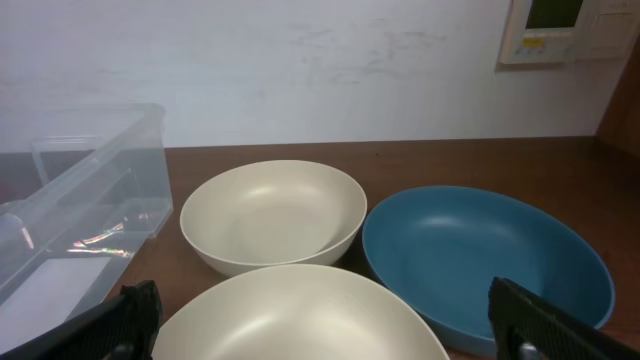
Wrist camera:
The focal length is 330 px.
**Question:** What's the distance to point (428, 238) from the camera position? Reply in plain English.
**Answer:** Somewhere near 36.9 centimeters.

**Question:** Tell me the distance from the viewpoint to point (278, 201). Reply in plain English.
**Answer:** Maybe 43.9 centimeters.

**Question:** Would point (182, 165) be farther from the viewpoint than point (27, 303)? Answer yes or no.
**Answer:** Yes

